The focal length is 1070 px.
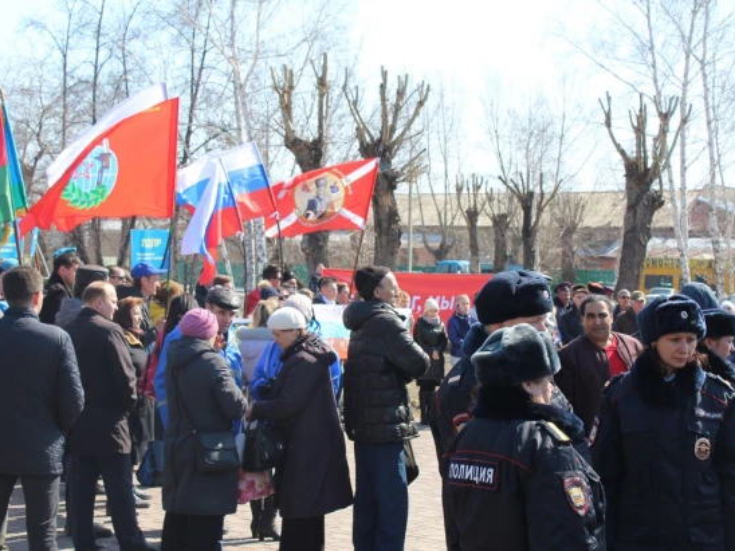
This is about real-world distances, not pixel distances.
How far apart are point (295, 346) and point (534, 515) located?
142 inches

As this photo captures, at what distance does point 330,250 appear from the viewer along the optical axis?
5397 centimetres

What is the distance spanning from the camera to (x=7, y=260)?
38.4 feet

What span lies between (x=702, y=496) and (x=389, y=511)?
9.83 feet

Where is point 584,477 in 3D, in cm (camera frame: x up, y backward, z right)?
(-60, -316, 64)

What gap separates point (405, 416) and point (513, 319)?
2350mm

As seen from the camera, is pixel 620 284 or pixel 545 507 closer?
pixel 545 507

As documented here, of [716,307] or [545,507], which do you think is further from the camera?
[716,307]

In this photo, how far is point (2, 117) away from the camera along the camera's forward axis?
9.49m

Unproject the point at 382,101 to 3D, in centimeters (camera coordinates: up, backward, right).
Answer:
(427, -2622, 38)

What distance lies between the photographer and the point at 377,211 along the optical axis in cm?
2413

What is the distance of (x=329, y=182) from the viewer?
1390 centimetres

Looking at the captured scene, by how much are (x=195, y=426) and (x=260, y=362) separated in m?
0.87

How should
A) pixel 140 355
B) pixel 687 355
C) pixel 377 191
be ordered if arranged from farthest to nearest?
pixel 377 191
pixel 140 355
pixel 687 355

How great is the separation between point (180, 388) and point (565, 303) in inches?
351

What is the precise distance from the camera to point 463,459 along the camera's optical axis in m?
3.31

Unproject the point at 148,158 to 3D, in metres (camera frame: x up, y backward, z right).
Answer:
(1.06, -9.68, -1.98)

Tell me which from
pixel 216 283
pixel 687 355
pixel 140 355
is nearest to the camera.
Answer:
pixel 687 355

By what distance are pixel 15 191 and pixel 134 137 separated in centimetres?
129

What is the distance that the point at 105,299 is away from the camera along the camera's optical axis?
7.08m

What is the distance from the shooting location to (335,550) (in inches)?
292

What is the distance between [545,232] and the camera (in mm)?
64451

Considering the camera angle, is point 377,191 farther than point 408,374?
Yes
